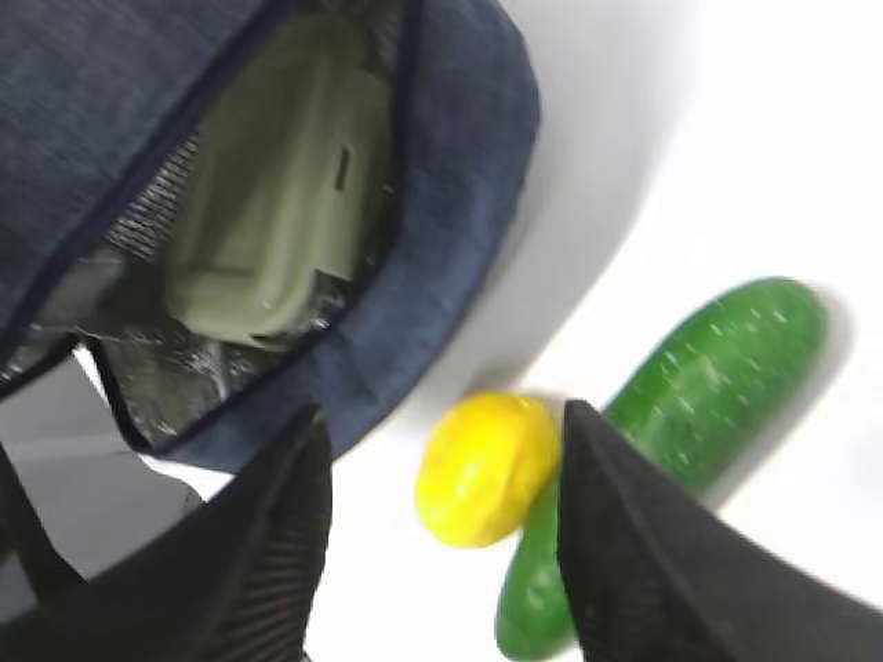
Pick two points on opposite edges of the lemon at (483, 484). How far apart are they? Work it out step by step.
True size ≈ 6.1 cm
Opposite edges: (468, 547), (506, 393)
Size in the image = sqrt((506 - 468)^2 + (547 - 393)^2) = 159 px
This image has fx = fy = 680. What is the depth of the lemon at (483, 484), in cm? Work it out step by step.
Distance = focal length * true size / size in the image = 680 * 6.1 / 159 = 26.1 cm
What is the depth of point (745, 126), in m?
0.250
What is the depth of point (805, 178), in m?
0.234
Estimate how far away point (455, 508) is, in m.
0.261
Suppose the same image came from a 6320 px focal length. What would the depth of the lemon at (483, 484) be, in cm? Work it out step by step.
Distance = focal length * true size / size in the image = 6320 * 6.1 / 159 = 242.5 cm
